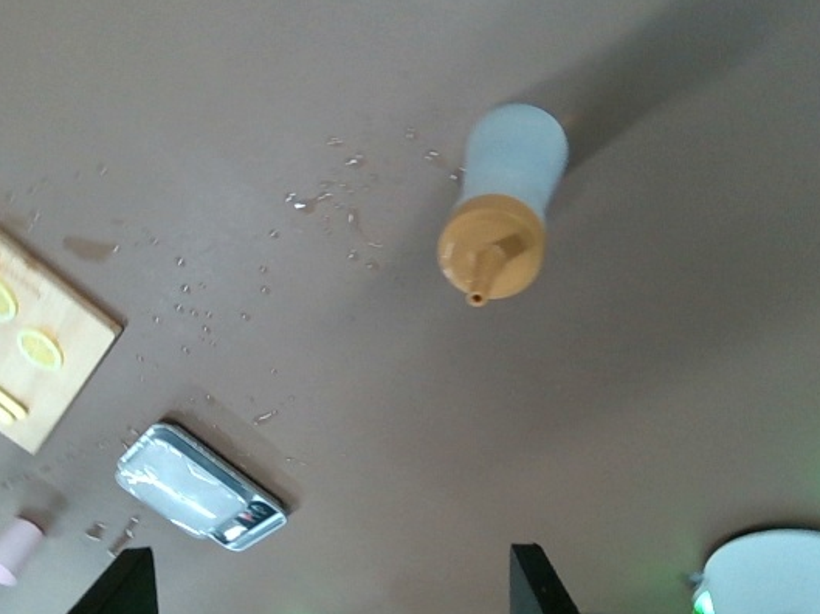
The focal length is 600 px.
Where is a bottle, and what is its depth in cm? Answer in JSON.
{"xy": [492, 242], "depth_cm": 30.3}
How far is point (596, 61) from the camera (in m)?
0.385
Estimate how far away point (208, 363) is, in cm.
65.4
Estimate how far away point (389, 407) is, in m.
0.617
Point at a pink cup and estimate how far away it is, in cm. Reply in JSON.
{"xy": [0, 563], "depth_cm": 94.5}
